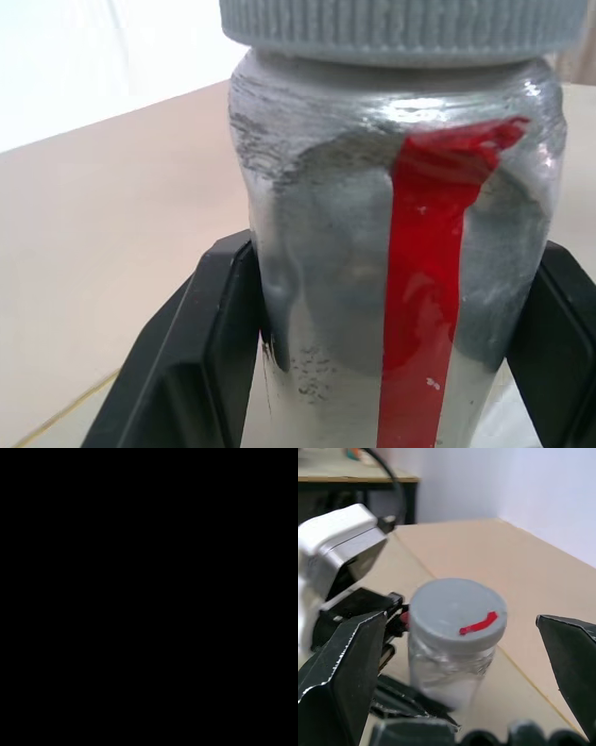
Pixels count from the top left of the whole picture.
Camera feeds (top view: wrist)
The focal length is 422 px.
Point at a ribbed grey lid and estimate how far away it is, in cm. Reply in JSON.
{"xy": [401, 7], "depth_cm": 5.2}
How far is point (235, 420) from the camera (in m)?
0.072
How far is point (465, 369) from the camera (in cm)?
7.3
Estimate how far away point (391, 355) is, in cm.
6.8
